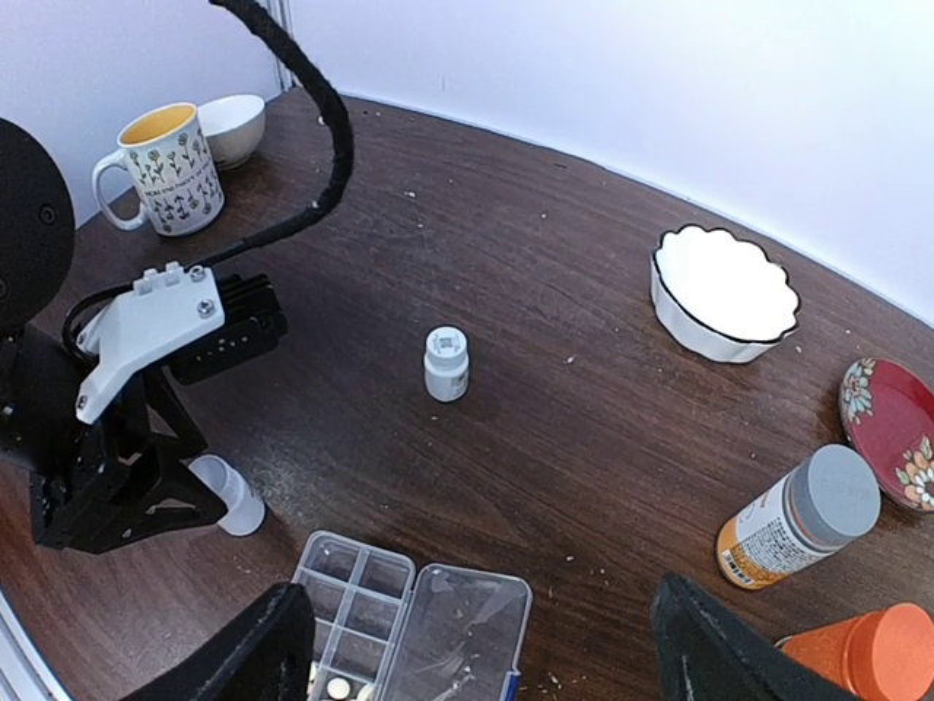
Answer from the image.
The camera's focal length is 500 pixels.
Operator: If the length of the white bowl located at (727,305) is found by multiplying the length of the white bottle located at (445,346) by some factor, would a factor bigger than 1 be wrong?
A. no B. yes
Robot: A
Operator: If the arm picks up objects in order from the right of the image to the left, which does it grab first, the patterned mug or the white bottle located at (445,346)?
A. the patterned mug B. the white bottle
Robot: B
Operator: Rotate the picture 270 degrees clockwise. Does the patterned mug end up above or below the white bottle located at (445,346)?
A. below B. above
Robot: A
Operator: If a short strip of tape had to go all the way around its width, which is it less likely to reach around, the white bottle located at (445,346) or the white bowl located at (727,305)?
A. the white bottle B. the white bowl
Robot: B
